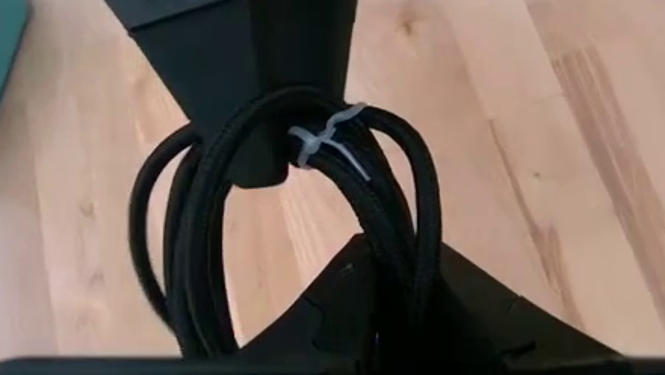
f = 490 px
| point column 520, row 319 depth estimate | 6.7cm |
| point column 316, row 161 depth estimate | 10.0cm |
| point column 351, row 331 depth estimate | 6.4cm |
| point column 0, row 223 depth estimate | 38.3cm |
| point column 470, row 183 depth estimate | 28.9cm |
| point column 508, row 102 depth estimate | 29.1cm |
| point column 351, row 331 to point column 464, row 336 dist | 1.7cm |
